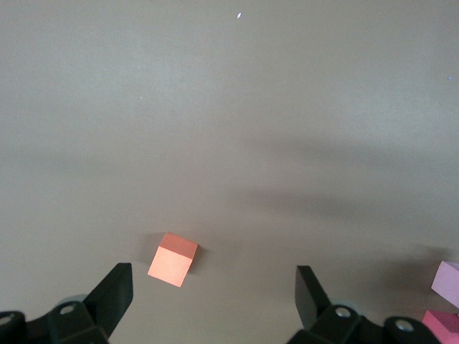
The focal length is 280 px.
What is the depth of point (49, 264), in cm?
54.5
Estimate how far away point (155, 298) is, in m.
0.558
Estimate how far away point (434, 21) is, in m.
0.434
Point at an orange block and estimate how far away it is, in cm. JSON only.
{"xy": [174, 256], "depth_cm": 47.6}
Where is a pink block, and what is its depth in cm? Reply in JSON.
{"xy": [445, 284], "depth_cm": 51.3}
